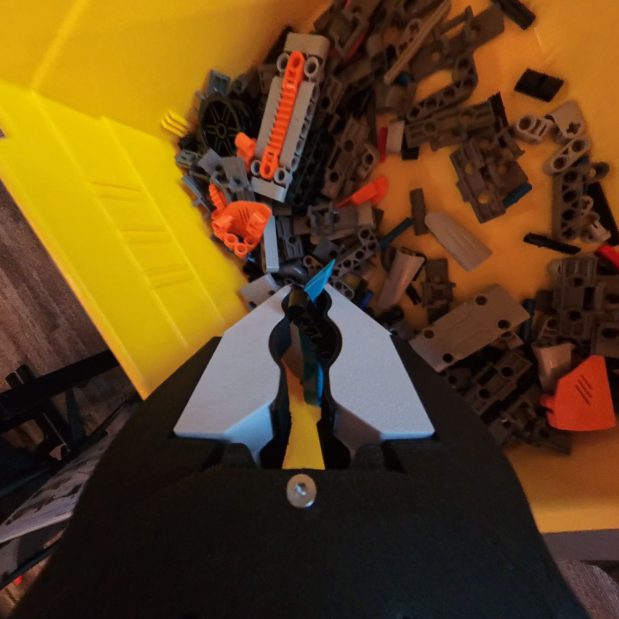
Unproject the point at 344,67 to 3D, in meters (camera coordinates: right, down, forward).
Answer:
(0.018, -0.122, 0.131)

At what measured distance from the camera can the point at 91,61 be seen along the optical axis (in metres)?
0.110

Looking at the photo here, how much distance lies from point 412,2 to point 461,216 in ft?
0.323

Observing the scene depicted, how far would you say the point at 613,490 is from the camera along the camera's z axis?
0.116m

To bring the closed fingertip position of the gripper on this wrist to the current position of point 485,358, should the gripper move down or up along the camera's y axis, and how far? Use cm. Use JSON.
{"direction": "down", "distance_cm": 4.2}

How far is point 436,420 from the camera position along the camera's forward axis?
66 millimetres

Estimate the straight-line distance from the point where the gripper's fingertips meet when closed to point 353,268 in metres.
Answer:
0.028

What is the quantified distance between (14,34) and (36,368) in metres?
2.229

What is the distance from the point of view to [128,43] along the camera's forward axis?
0.111 metres

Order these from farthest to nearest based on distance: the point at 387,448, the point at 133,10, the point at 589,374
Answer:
the point at 589,374, the point at 133,10, the point at 387,448

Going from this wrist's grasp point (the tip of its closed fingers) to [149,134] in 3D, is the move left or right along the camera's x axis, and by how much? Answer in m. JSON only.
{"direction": "left", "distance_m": 0.094}

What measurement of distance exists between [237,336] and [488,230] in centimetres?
13.9

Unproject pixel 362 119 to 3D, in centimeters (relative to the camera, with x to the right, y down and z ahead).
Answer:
(2.9, -10.3, 14.0)

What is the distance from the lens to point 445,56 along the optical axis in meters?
0.120

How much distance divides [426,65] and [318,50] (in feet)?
0.173

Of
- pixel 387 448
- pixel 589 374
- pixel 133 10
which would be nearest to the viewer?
pixel 387 448

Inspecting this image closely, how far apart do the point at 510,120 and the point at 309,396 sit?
16.6 cm

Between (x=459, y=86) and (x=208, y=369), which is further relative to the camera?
(x=459, y=86)

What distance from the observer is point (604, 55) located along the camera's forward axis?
94mm

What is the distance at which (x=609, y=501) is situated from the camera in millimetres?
114

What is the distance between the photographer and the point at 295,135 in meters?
0.130

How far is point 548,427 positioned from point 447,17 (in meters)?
0.209

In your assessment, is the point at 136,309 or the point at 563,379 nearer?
the point at 136,309

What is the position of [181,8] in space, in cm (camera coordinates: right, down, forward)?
(-5.4, -12.6, 10.8)

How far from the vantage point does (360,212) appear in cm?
14.4

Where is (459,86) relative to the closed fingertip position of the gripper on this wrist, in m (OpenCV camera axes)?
(0.071, -0.089, -0.032)
